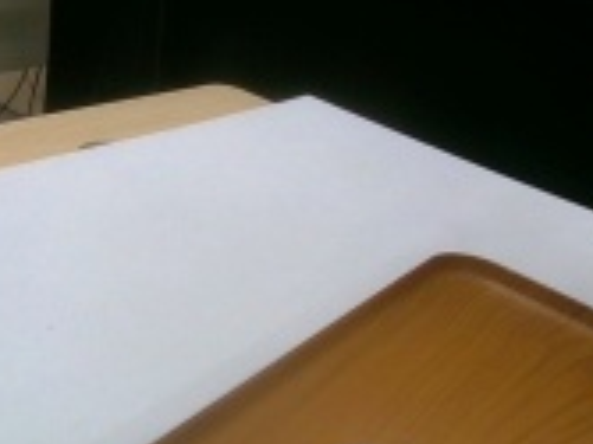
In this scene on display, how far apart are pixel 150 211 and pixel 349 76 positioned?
100.1cm

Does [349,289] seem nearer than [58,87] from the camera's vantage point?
Yes

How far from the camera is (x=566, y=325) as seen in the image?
0.463 meters

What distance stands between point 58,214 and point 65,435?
0.177 metres

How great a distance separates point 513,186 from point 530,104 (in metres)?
0.642

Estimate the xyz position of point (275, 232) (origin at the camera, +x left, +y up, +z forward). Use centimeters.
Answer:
(1.5, -0.7, 48.4)

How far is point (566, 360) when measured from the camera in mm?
425

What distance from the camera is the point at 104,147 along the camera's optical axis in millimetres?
535

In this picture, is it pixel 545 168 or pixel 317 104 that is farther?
pixel 545 168

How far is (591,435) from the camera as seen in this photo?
1.211 ft

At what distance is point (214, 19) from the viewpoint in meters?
1.546

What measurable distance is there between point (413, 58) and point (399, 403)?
1.069m

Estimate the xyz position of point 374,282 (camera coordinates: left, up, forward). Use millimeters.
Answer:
(-44, -35, 457)

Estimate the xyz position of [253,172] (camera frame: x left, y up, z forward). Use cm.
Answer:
(3.2, 3.6, 56.1)

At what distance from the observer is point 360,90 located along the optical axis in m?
1.413

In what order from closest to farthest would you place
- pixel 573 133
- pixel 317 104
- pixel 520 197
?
1. pixel 520 197
2. pixel 317 104
3. pixel 573 133

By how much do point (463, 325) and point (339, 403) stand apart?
11.7 cm

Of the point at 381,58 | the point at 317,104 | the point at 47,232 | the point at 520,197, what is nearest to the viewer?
the point at 47,232

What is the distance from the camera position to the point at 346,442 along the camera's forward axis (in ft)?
1.052

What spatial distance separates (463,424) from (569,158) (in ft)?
3.200

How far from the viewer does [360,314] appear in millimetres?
401

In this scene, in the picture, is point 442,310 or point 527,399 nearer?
point 527,399

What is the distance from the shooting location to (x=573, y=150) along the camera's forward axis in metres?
1.243
